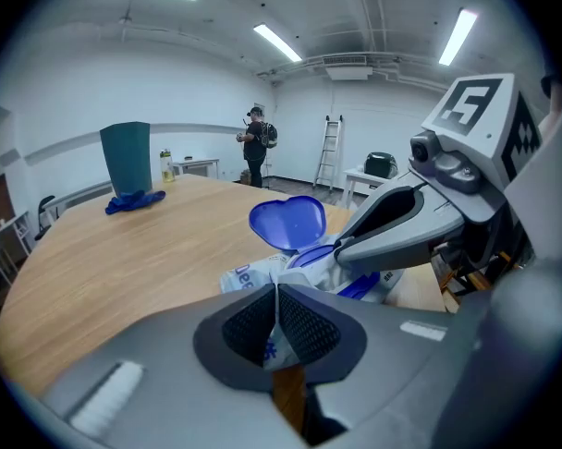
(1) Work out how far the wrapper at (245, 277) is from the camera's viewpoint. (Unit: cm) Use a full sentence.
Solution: The distance between the lens and the wrapper at (245, 277) is 12.9 cm.
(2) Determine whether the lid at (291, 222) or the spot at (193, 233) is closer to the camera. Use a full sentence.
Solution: When the lid at (291, 222) and the spot at (193, 233) are compared by distance to the camera, the closer is the lid at (291, 222).
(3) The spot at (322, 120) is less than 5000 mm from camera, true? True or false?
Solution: True
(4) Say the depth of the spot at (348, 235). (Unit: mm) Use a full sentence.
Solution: In this image, the depth of the spot at (348, 235) is roughly 123 mm.
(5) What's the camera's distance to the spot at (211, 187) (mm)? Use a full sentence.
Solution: The spot at (211, 187) is at a depth of 508 mm.
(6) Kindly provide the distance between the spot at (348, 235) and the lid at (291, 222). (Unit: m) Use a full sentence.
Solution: A string stretched from the spot at (348, 235) to the lid at (291, 222) would measure 0.078 m.
